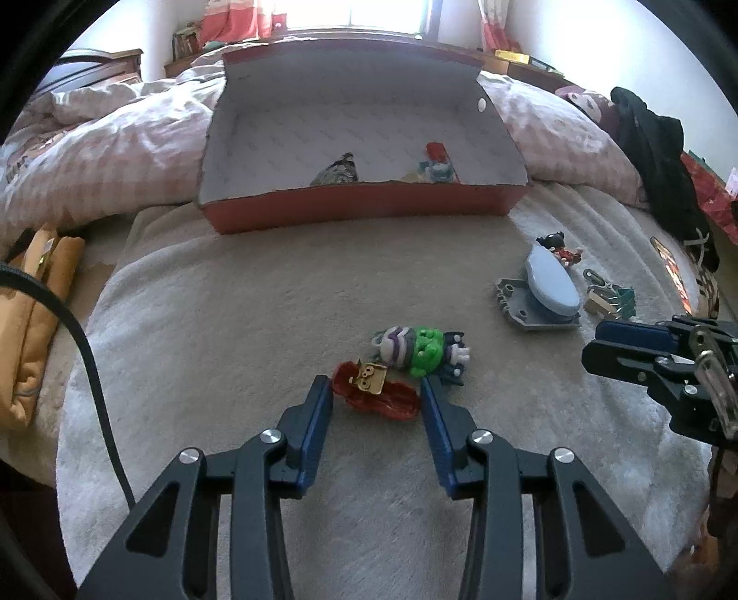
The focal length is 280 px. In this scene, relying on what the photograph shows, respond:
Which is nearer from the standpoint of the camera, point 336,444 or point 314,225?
point 336,444

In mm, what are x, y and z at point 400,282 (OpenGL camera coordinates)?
(16, 17, -181)

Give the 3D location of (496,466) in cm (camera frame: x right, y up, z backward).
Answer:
(3.3, -4.3, -6.4)

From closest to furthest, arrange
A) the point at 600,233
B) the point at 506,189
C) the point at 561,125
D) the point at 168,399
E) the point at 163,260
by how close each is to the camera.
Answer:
1. the point at 168,399
2. the point at 163,260
3. the point at 506,189
4. the point at 600,233
5. the point at 561,125

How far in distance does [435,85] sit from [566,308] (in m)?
0.278

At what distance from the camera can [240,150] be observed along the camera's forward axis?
0.742 ft

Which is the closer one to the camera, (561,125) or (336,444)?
(336,444)

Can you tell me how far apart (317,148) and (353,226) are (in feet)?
0.331

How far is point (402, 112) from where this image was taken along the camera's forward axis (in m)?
0.269

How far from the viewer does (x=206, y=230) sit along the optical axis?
20.7cm

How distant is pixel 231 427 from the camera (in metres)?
0.116

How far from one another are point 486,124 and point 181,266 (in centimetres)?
33.2

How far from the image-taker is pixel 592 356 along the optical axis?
117mm

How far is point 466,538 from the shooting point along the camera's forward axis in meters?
0.088

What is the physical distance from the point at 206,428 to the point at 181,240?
16.8 centimetres

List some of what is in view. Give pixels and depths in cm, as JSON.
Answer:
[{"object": "beige blanket", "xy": [222, 333], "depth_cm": 14.9}]

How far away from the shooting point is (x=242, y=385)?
0.131m

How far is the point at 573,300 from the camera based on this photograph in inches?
5.95
